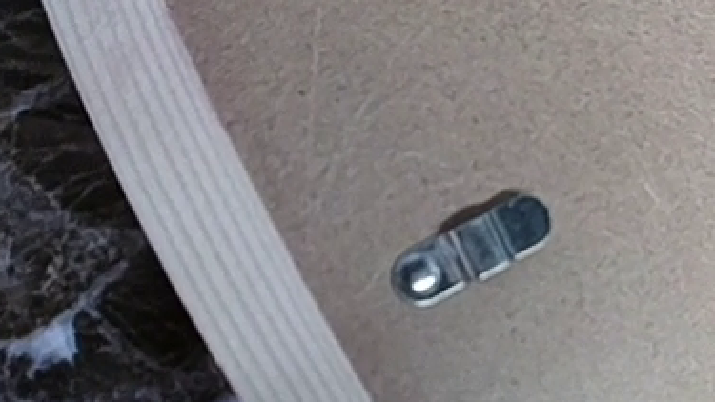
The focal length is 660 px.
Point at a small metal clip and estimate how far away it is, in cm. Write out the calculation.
Location: (511, 231)
Edges: (396, 290), (547, 213)
Size in the image = √((547 - 396)² + (290 - 213)²) = 169 px
Physical size ≈ 2.5 cm
Depth = focal length × physical size / size in the image = 660 × 2.5 / 169 = 9.8 cm
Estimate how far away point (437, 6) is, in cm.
9.0
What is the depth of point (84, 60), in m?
0.070
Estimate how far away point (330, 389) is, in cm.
7.7
